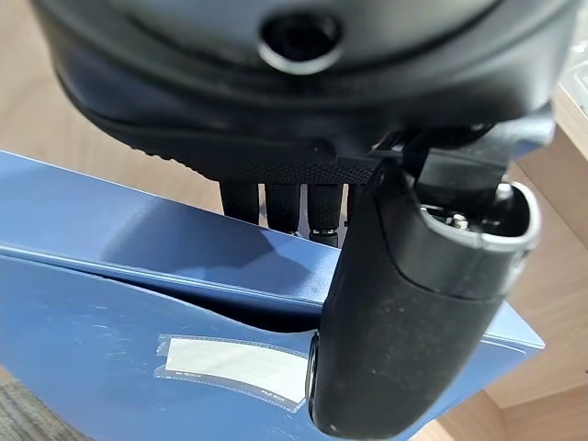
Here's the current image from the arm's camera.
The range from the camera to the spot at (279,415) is 5.3 in.
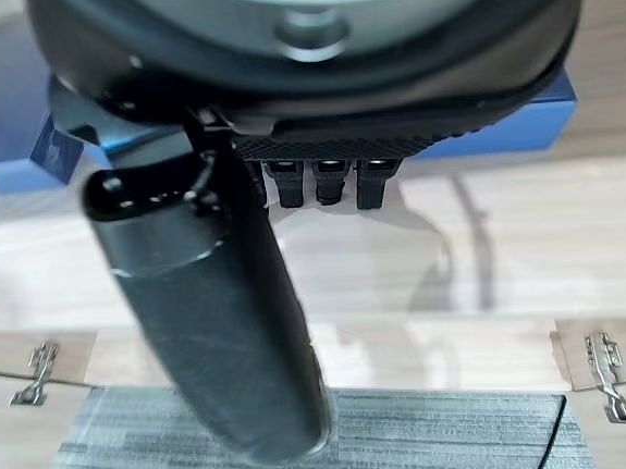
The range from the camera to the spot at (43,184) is 8.6 in.
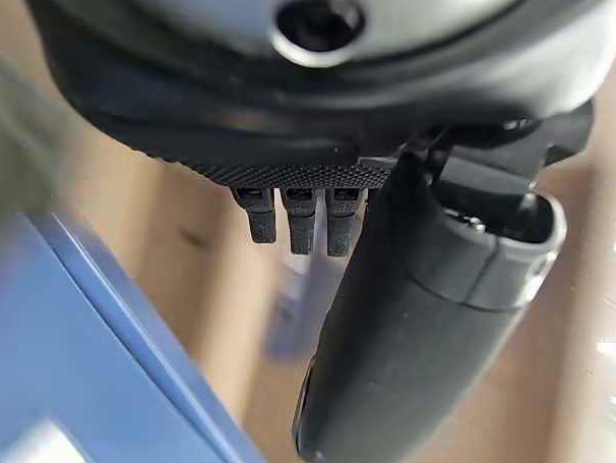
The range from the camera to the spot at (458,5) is 1.5 in.
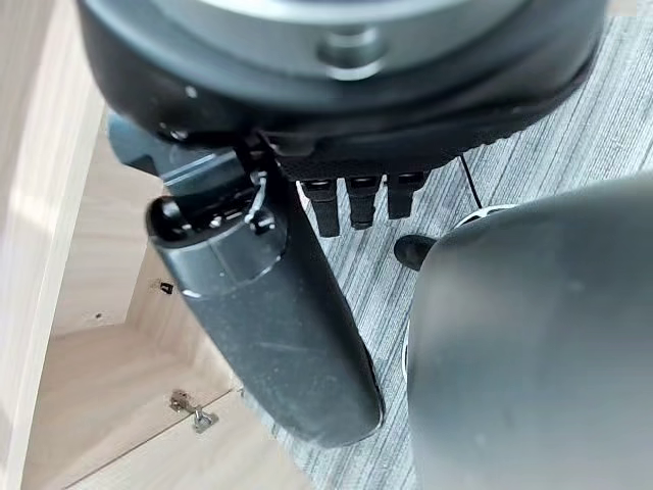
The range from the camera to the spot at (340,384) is 3.2 in.
